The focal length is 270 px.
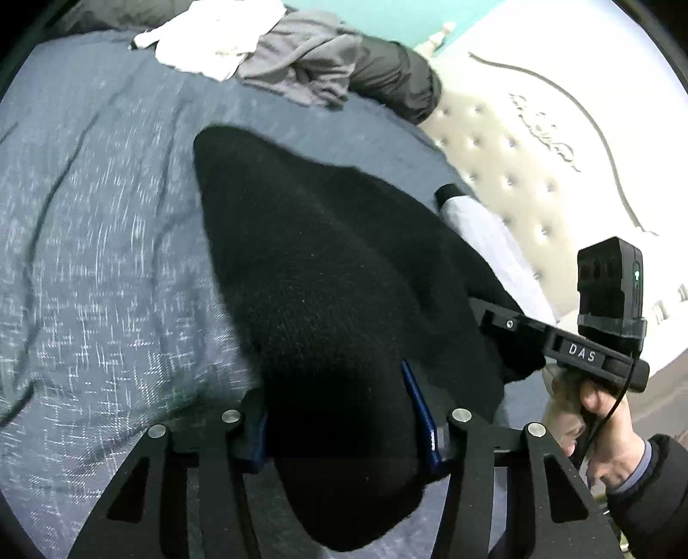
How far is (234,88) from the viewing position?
1.104ft

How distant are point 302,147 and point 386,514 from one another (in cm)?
41.0

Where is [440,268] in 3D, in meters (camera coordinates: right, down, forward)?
(0.061, -0.017, 0.163)

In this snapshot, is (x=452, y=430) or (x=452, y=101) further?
(x=452, y=101)

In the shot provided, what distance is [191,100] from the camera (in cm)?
25.4

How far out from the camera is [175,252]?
0.162 metres

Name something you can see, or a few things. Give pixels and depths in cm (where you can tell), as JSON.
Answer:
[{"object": "grey garment", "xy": [301, 64]}, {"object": "dark padded jacket", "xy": [395, 82], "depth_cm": 69.8}, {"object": "blue-grey speckled bedspread", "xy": [95, 240]}, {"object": "cream tufted headboard", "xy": [508, 163], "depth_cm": 65.8}, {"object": "black knitted garment", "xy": [326, 267]}, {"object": "white cloth", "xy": [201, 39]}]

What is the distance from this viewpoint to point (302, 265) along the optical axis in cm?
10.7

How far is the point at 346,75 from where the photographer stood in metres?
0.488

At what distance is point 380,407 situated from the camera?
0.267 ft

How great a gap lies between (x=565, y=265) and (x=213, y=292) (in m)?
0.824

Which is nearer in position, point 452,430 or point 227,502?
point 227,502

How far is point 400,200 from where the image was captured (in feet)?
0.606

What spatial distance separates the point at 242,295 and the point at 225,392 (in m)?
0.071

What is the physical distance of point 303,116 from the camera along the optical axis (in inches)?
16.36

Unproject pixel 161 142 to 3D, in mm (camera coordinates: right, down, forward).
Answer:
(-190, -155, 191)

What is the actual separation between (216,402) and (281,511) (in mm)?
75

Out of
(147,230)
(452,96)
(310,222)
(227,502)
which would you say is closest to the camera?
(227,502)
